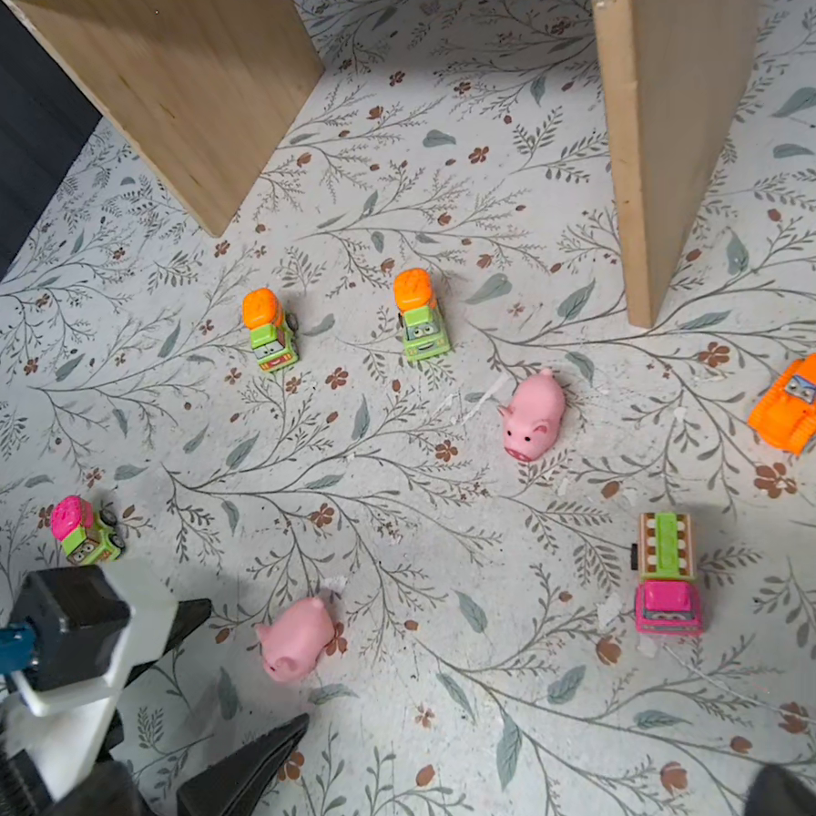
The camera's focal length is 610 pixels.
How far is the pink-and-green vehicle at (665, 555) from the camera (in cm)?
26.7
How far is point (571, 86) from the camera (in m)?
0.472
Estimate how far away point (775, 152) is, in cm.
38.6
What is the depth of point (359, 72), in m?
0.575
